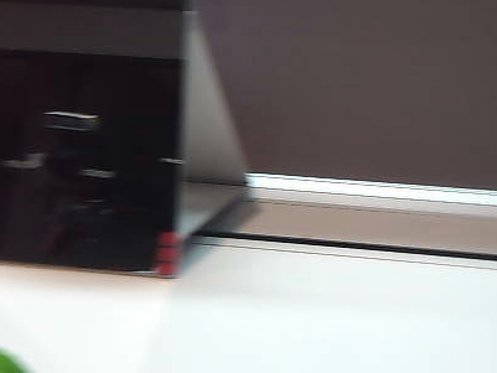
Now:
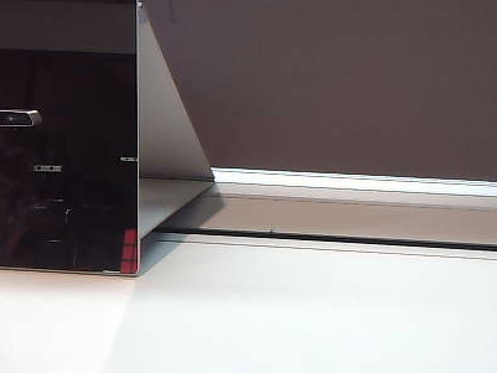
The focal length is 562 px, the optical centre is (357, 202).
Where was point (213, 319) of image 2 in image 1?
[247, 323]
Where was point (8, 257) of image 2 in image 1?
[50, 255]
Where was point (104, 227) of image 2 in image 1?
[144, 228]
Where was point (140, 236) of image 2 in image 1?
[178, 238]
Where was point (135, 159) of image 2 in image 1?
[173, 161]
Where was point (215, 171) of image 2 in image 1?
[255, 177]
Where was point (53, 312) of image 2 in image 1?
[92, 311]
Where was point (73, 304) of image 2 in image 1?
[112, 303]
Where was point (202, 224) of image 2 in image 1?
[241, 229]
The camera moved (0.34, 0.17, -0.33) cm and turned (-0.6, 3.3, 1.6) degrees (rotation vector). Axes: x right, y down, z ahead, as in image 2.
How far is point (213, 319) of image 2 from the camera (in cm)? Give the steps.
Same point in image 1: (247, 323)
Lens distortion: small
Corrected for the turn = (247, 323) rotated by (0.6, -3.3, -1.6) degrees = (217, 322)
Shift in x = 217 − 213 = 4 px, too small to triangulate
Estimated depth ≈ 41.6 cm
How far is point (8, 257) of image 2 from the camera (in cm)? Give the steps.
Same point in image 1: (50, 255)
Lens distortion: small
Corrected for the turn = (50, 255) rotated by (0.6, -3.3, -1.6) degrees = (9, 260)
Shift in y = 260 − 257 = 3 px, too small to triangulate
Estimated depth ≈ 47.0 cm
